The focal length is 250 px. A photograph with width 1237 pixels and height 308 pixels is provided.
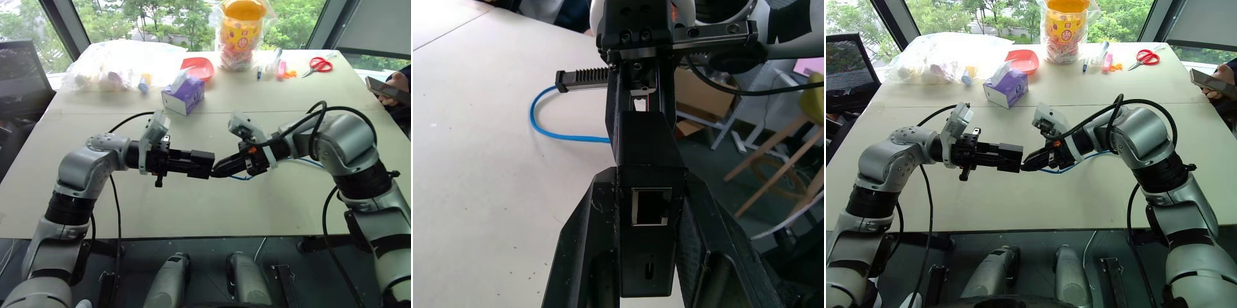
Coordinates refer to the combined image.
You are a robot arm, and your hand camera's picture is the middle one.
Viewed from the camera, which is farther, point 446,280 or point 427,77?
point 427,77

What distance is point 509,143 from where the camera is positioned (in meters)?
0.28

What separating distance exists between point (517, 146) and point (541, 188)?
66 mm

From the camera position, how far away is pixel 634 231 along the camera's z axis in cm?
8.0

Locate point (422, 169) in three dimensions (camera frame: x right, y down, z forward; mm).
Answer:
(-177, 13, 226)

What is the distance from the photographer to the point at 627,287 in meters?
0.09

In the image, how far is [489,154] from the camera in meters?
0.26

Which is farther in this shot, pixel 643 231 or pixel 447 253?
pixel 447 253

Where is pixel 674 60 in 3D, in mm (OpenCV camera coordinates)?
(30, -50, 135)

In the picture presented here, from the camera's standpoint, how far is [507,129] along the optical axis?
0.971 feet

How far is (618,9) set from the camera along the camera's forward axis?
0.12 meters

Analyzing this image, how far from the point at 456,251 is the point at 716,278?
193 mm

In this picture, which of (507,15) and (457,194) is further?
(507,15)

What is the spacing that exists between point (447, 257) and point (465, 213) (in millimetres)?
37

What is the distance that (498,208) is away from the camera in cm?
21.8

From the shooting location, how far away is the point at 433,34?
0.41 meters

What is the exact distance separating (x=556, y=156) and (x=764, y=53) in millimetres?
237

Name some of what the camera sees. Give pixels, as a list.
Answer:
- box (703, 93)
